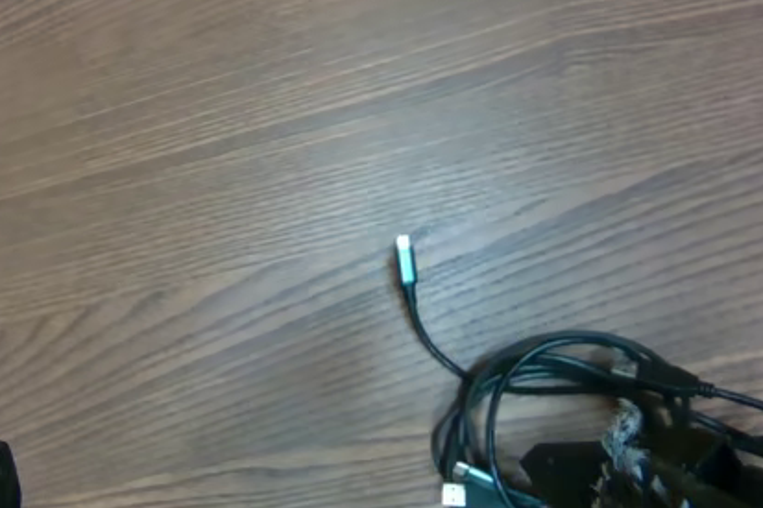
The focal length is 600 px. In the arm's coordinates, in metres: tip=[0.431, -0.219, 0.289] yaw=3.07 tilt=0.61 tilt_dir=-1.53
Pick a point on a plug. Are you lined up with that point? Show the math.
Plug: at (403, 261)
Going straight down, the gripper lands at: (347, 383)
Gap right in the image ≈ 0.037 m
Gap up in the image ≈ 0.078 m
Image right, in the arm's axes = (cos(yaw), sin(yaw)) = (cos(3.07), sin(3.07)) = (-0.997, 0.072)
Image up, in the arm's axes = (-sin(yaw), cos(yaw)) = (-0.072, -0.997)
Move = gap right × image right + gap up × image up = 0.037 × (-0.997, 0.072) + 0.078 × (-0.072, -0.997) = (-0.043, -0.075) m
Goal = tip + move = (0.431, -0.219) + (-0.043, -0.075) = (0.388, -0.294) m
Length of the move = √((-0.043)² + (-0.075)²) = 0.086 m
Lined up (within 0.02 m)? 0.086 ≥ 0.02, so no
